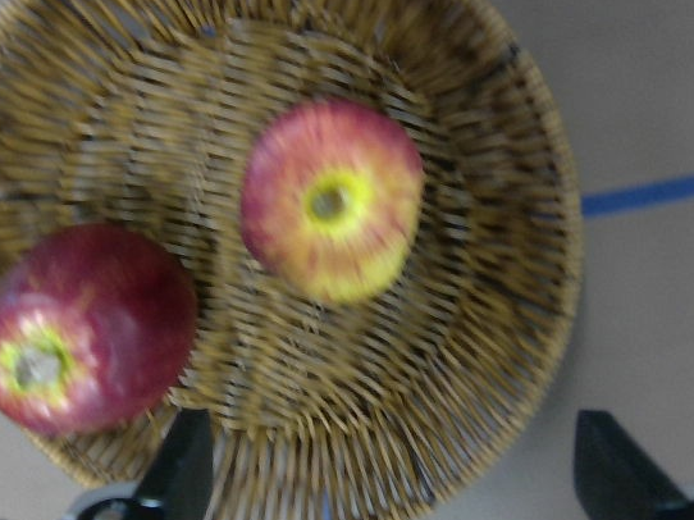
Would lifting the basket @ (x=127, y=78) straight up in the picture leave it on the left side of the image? Yes.
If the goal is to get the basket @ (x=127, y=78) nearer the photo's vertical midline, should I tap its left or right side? Left.
